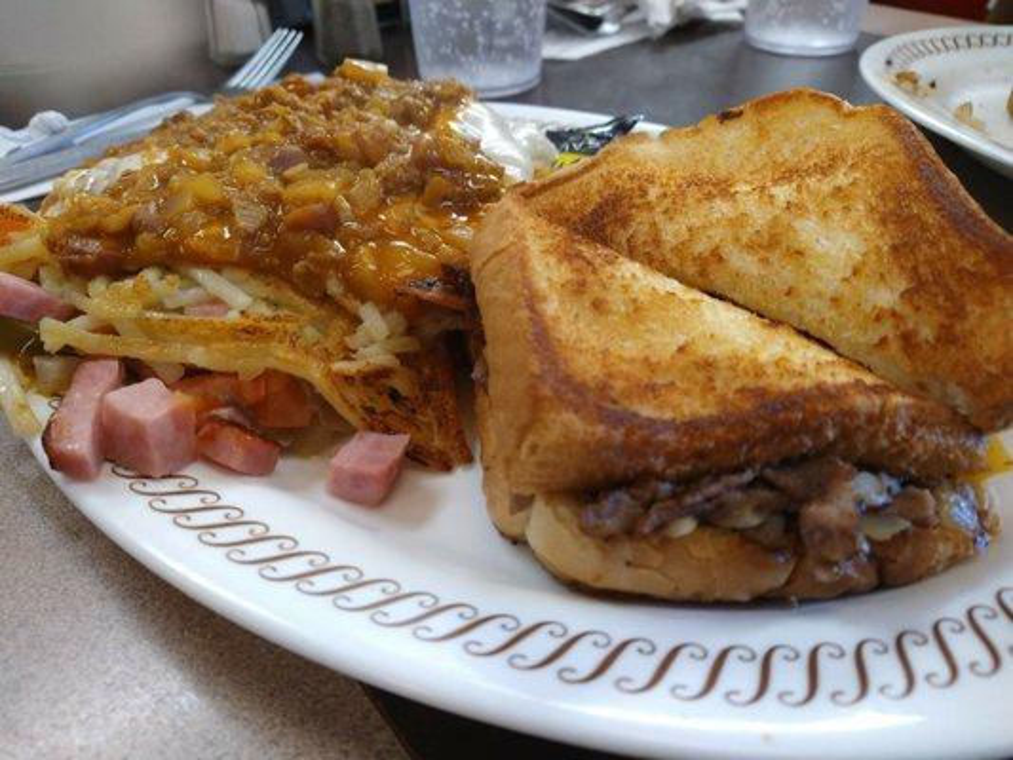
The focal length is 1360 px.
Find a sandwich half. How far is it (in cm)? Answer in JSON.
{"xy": [700, 436], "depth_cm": 28.4}
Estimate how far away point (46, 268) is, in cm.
37.5
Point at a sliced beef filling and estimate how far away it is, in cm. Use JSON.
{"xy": [785, 506], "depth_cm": 28.7}
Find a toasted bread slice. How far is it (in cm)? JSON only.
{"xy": [668, 377], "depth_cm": 29.9}
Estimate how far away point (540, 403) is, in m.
0.289
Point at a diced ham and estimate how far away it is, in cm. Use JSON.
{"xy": [82, 420], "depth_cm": 32.0}
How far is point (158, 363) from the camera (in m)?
0.358
